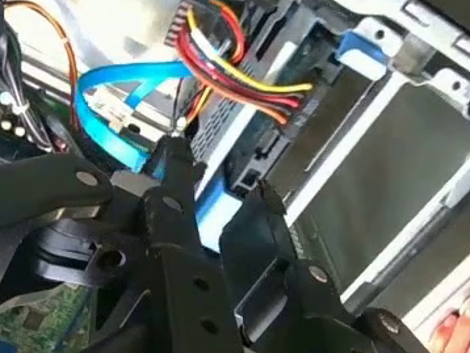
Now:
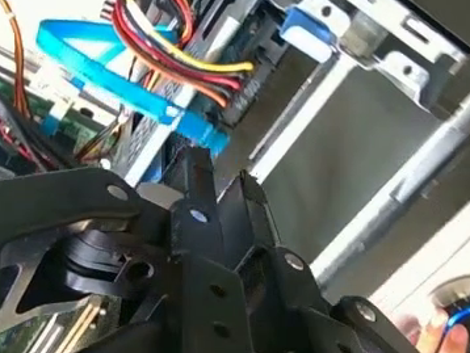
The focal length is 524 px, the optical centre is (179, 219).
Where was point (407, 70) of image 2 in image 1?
[456, 85]
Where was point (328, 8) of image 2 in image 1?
[382, 31]
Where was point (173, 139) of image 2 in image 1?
[233, 155]
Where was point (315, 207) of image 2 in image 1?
[361, 214]
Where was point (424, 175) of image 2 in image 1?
out of view
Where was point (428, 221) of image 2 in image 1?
out of view
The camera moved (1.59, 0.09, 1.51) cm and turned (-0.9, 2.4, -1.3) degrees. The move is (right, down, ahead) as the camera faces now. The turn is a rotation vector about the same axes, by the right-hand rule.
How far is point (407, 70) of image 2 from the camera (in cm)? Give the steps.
Match in image 1: (456, 85)
Lens distortion: small
With the camera's turn undone = (456, 85) rotated by (0.9, -2.4, 1.3) degrees = (433, 85)
Parallax in x = 433 - 407 = 26 px
Pixels from centre = 433 - 179 = 254 px
Depth = (focal length * move right - pixels from centre * move ahead) / parallax = (524 * 1.59 - 254 * 1.51) / 26 = (833.16 - 383.54) / 26 = 449.62 / 26 = 17.3 cm
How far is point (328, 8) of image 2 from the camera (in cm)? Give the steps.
Match in image 1: (382, 31)
Lens distortion: small
With the camera's turn undone = (382, 31) rotated by (0.9, -2.4, 1.3) degrees = (362, 29)
Parallax in x = 362 - 328 = 34 px
Pixels from centre = 362 - 179 = 183 px
Depth = (focal length * move right - pixels from centre * move ahead) / parallax = (524 * 1.59 - 183 * 1.51) / 34 = (833.16 - 276.33) / 34 = 556.83 / 34 = 16.4 cm
